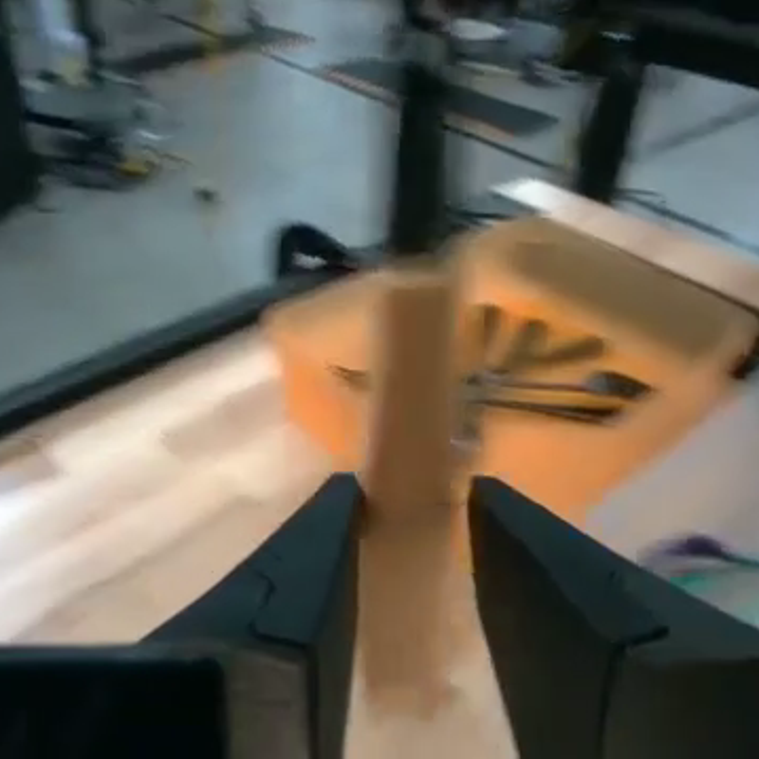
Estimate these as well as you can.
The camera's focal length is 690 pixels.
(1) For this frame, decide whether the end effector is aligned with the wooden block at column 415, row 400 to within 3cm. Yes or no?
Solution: yes
